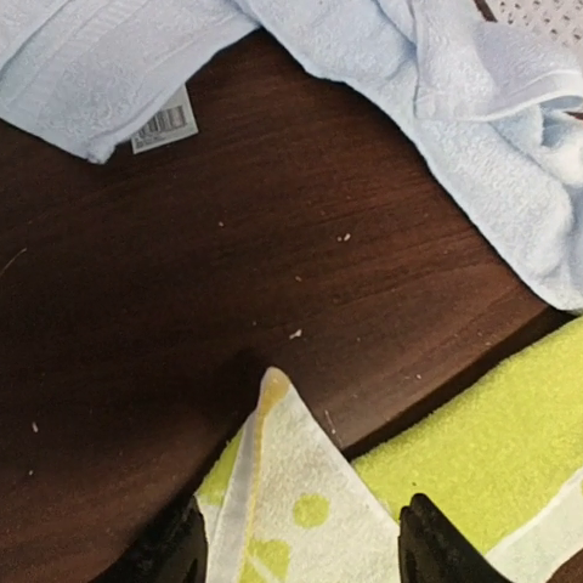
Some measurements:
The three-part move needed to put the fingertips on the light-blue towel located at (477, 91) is 85 mm to the right, 111 mm up and 133 mm forward.
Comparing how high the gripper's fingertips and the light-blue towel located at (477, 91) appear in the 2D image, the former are lower.
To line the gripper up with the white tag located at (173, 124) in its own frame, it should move 59 mm to the left and 91 mm up.
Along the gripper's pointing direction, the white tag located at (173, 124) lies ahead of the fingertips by 121 mm.
